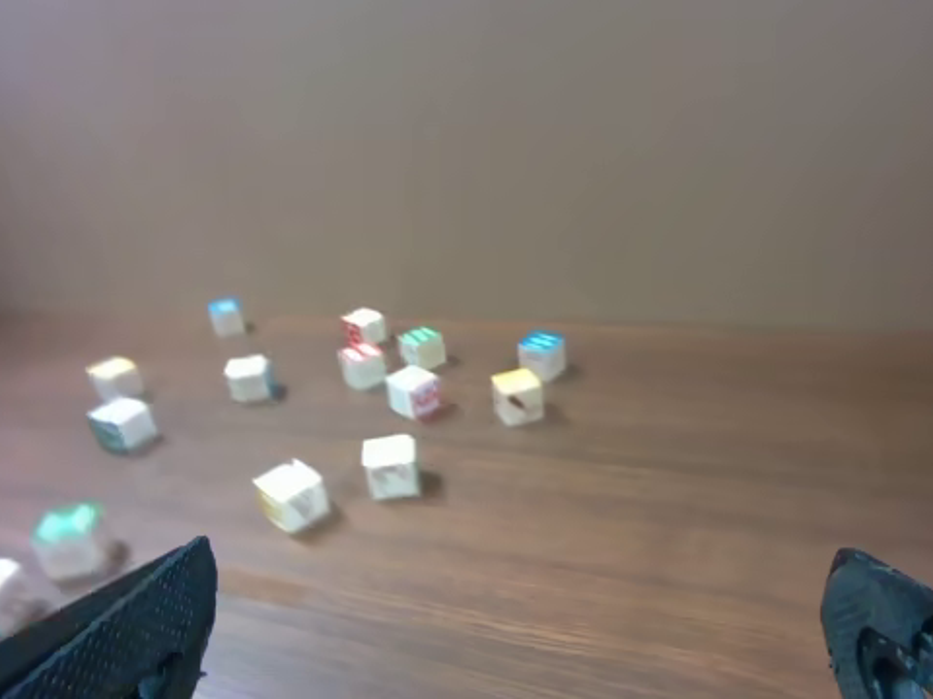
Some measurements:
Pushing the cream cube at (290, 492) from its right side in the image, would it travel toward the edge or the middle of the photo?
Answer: the edge
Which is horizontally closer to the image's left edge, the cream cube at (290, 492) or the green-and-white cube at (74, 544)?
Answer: the green-and-white cube
